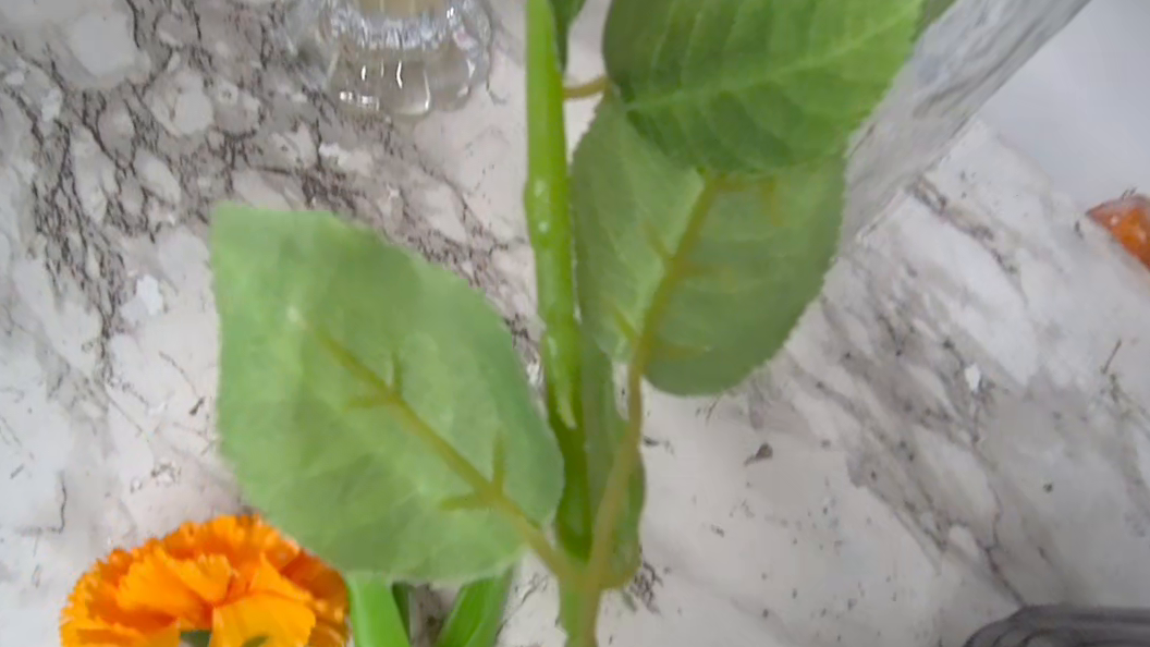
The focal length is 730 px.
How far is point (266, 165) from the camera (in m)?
0.29
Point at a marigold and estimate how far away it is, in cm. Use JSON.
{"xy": [227, 578], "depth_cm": 18.8}
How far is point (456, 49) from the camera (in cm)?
30.6
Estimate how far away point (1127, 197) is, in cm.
40.4
